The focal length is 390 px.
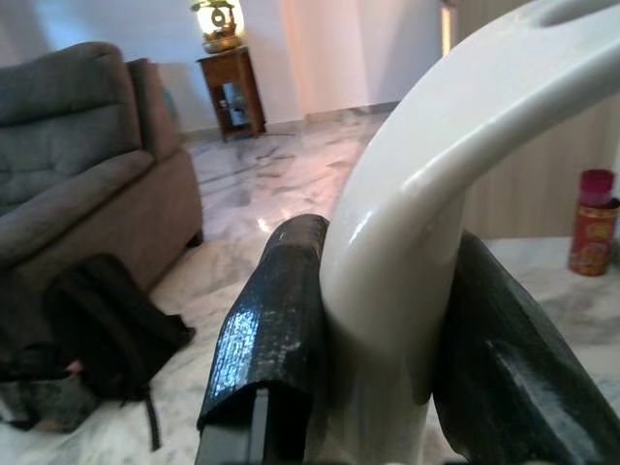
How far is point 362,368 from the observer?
0.063 meters

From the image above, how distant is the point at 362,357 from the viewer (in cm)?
6.1

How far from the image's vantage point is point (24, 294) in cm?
96.1

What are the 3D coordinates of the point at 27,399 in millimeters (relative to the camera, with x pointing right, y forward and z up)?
(-714, 980, -437)

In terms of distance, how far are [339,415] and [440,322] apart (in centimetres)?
2.5

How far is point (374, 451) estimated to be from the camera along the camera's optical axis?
3.02 inches

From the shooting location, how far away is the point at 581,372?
0.194ft

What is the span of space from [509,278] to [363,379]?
2.9 centimetres

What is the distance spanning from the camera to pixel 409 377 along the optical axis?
0.215ft

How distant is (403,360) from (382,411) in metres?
0.013

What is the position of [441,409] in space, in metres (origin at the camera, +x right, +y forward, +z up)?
(0.023, 0.070, -0.033)

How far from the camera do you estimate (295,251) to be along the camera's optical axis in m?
0.070

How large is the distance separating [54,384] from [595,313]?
139.9cm

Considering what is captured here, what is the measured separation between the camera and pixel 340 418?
2.75 inches

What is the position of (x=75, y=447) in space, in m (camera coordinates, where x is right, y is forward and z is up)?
(-0.611, 1.005, -0.570)

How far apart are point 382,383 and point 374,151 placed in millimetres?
38

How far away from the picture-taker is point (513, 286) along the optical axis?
0.206ft

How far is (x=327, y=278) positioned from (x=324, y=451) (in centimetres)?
3.9
